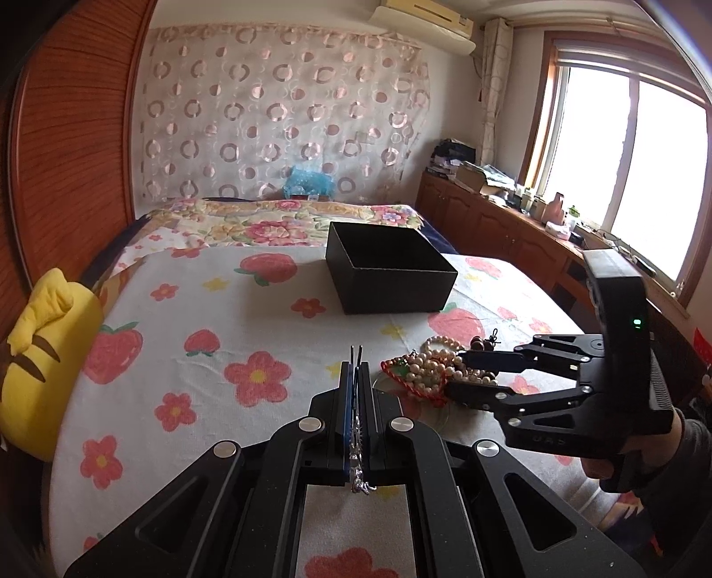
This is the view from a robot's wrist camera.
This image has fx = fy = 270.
The picture puts the open black box seen at (392, 276) at a depth of 28 cm.
The picture puts the cluttered wooden cabinet seen at (503, 214) at a depth of 145 cm.
The picture puts the strawberry-and-flower cloth seen at (200, 347) at a depth of 22 cm.
The picture puts the spot at (504, 398) at a depth of 15 cm.
